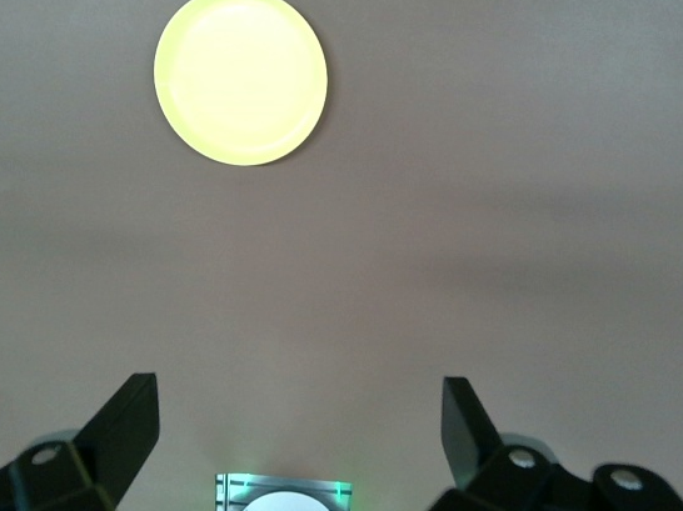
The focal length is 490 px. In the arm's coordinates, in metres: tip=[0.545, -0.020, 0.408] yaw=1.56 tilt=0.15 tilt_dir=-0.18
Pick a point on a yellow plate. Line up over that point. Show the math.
Yellow plate: at (240, 79)
Going straight down, the gripper lands at: (332, 173)
Offset right in the picture ≈ -0.099 m
Offset up in the picture ≈ 0.107 m
Picture right, in the arm's axes = (cos(yaw), sin(yaw)) = (cos(1.56), sin(1.56)) = (0.011, 1.000)
Picture up, in the arm's axes = (-sin(yaw), cos(yaw)) = (-1.000, 0.011)
Move = offset right * picture right + offset up * picture up = -0.099 * (0.011, 1.000) + 0.107 * (-1.000, 0.011) = (-0.108, -0.098) m
Target = tip + move = (0.545, -0.020) + (-0.108, -0.098) = (0.437, -0.118) m
Length of the move = sqrt((-0.108)^2 + (-0.098)^2) = 0.146 m
Lined up to begin with (within 0.02 m)? 0.146 >= 0.02, so no
